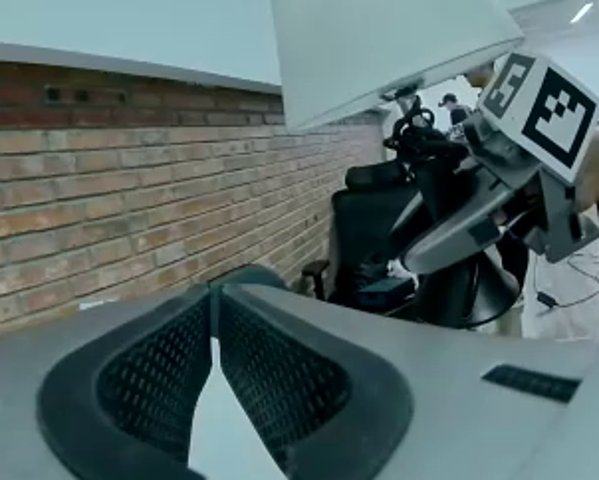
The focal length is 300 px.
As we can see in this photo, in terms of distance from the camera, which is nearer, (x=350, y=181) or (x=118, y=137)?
(x=118, y=137)

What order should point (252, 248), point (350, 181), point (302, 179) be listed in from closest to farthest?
point (252, 248), point (302, 179), point (350, 181)

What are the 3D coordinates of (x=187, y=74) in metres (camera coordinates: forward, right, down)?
(0.705, -0.300, -0.457)

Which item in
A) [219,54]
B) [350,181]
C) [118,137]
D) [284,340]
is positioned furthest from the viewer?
[350,181]

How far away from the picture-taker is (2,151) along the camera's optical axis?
0.396m

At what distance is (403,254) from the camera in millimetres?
267

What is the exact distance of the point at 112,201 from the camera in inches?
25.44

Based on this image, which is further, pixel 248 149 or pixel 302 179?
pixel 302 179

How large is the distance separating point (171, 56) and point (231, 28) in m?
0.335

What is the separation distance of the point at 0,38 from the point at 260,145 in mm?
1007

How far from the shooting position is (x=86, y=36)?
40.3 centimetres

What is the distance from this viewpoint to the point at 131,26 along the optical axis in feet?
1.621

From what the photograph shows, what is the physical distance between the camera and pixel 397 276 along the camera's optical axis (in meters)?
1.489

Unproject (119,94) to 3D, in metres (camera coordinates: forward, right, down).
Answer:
(0.621, -0.464, -0.368)

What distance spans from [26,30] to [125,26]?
0.244 meters

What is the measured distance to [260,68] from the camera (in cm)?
96.5

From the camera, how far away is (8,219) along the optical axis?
0.432m

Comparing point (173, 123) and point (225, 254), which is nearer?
point (173, 123)

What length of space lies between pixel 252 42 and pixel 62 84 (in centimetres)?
70.6

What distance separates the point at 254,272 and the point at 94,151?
65.8 cm

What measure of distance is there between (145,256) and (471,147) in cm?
75.7

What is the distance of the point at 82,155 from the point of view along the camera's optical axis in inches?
21.99

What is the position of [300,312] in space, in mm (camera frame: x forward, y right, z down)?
(96, 1, 22)
